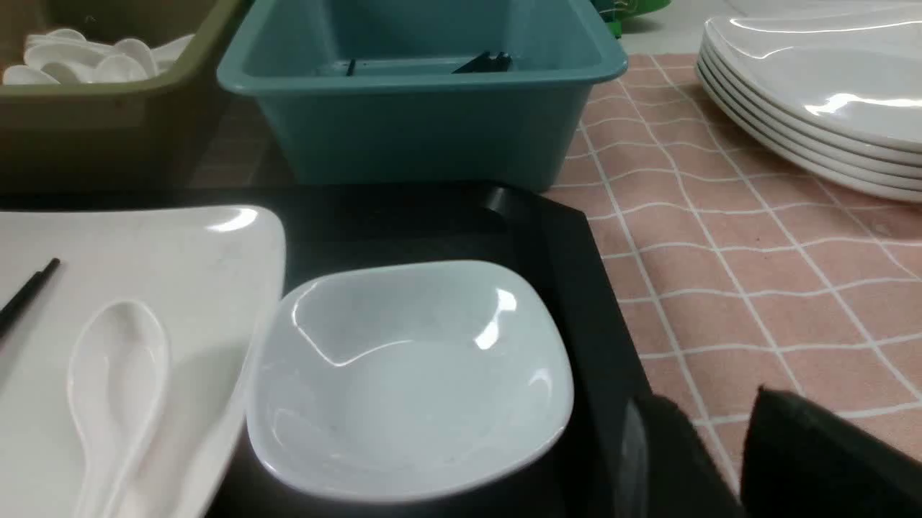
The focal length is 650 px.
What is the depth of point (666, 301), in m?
0.350
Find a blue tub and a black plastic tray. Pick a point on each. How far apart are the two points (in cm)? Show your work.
Blue tub: pixel (417, 136), depth ~ 38.4 cm
Black plastic tray: pixel (576, 288), depth ~ 31.9 cm
Gap in the image plane ~ 12.1 cm
Depth gap = 38.4 - 31.9 = 6.5 cm
Total distance = sqrt(gap in the image plane**2 + depth gap**2) = sqrt(12.1**2 + 6.5**2) = 13.7 cm
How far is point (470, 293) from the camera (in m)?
0.315
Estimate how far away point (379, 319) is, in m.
0.315
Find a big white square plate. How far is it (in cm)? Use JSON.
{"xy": [166, 244], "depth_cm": 36.1}
